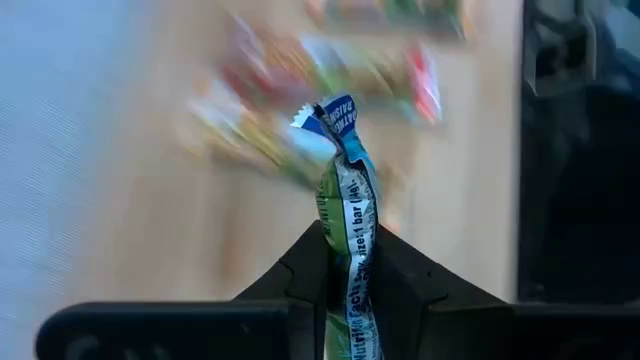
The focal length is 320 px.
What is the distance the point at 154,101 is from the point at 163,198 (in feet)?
0.167

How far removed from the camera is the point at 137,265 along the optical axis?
16.0 cm

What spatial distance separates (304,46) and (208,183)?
0.099 metres

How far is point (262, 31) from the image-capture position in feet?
0.635

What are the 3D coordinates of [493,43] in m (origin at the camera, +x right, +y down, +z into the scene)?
(0.144, -0.117, 0.270)

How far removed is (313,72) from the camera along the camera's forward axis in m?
0.188

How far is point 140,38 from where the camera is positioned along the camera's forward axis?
0.168 m

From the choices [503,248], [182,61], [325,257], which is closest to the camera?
[325,257]

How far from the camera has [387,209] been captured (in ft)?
0.710

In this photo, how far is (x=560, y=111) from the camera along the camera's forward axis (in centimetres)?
24.6

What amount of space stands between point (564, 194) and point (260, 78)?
0.829 ft

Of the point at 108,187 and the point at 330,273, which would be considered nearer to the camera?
the point at 330,273

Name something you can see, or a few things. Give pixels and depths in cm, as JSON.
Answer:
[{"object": "blue-wrapped bar", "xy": [345, 180], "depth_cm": 7.9}]

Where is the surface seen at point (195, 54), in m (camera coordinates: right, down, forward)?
(-0.070, -0.071, 0.178)

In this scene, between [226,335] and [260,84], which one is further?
[260,84]

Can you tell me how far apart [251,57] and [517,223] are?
241 millimetres

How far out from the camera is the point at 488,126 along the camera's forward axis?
0.260 meters

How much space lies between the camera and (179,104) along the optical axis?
173 mm
